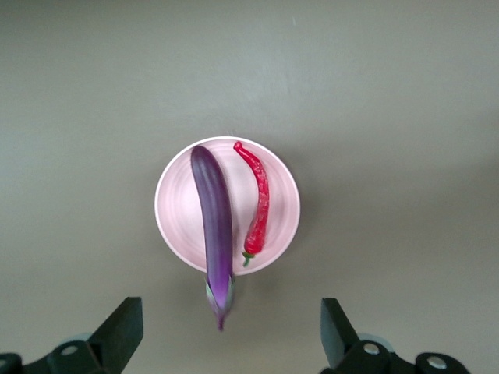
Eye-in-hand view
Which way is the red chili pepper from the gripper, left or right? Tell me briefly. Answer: Right.
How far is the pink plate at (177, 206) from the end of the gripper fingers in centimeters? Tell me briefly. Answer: Looks like 28.3 centimetres.
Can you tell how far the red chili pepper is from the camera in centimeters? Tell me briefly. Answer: Somewhere near 42.6 centimetres.
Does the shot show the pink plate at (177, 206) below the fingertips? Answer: No.
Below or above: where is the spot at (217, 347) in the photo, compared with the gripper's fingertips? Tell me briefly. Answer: In the photo, the spot at (217, 347) is below the gripper's fingertips.
